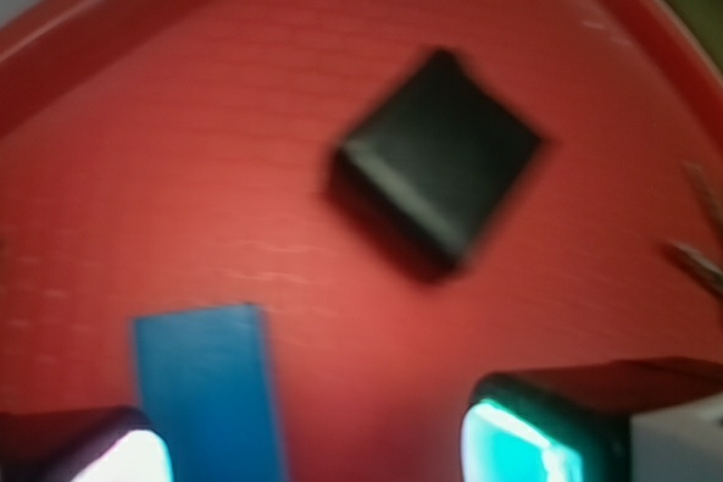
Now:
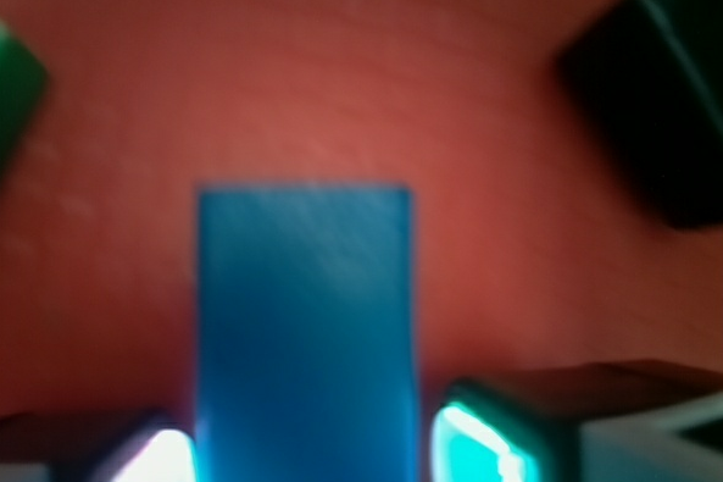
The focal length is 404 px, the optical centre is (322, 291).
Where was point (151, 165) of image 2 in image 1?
[75, 296]
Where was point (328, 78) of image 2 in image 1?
[179, 227]
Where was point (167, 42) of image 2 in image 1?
[78, 220]
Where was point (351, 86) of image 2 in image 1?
[194, 229]
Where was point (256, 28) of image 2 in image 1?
[132, 204]
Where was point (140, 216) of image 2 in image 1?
[70, 327]
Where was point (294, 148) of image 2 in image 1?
[162, 273]
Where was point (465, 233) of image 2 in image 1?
[280, 309]
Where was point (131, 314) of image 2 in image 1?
[69, 389]
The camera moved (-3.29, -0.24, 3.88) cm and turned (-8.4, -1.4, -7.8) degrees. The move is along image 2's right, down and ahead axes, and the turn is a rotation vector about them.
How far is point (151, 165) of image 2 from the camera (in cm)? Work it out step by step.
In image 1: (75, 296)
Lens distortion: too large to triangulate
Depth by eye ≈ 6.2 cm
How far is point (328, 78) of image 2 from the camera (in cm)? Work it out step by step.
In image 1: (179, 227)
Lens distortion: small
Corrected for the turn = (179, 227) rotated by (8.4, 1.4, 7.8) degrees = (199, 146)
Parallax in x = 199 − 328 = -129 px
Pixels from centre = 199 − 322 = -123 px
Depth = (focal length × move right − pixels from centre × move ahead) / parallax = (404 × (-3.29) − (-123) × 3.88) / (-129) = (-1329.16 − (-477.24)) / (-129) = -851.92 / (-129) = 6.6 cm
